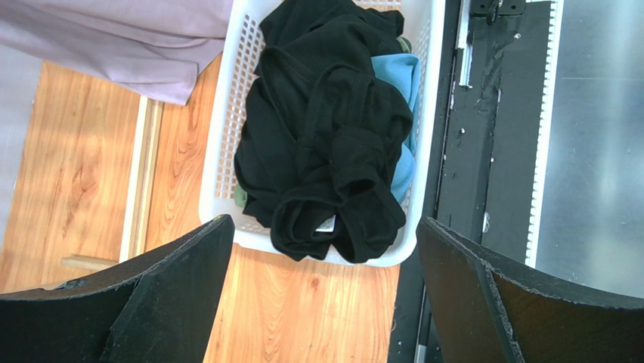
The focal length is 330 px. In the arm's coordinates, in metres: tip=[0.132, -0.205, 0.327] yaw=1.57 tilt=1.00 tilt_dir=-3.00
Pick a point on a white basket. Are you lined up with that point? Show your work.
White basket: pixel (428, 35)
Spot straight below the gripper: (367, 223)
Error right in the picture ≈ 0.069 m
Error up in the picture ≈ 0.220 m
Picture right, in the arm's axes = (cos(yaw), sin(yaw)) = (cos(1.57), sin(1.57)) = (0.001, 1.000)
Picture up, in the arm's axes = (-sin(yaw), cos(yaw)) = (-1.000, 0.001)
Move = error right × picture right + error up × picture up = 0.069 × (0.001, 1.000) + 0.220 × (-1.000, 0.001) = (-0.220, 0.069) m
Target = tip + move = (0.132, -0.205) + (-0.220, 0.069) = (-0.088, -0.136) m
Distance to move = √((-0.220)² + 0.069²) = 0.231 m
Lined up (within 0.02 m)? 0.231 ≥ 0.02, so no
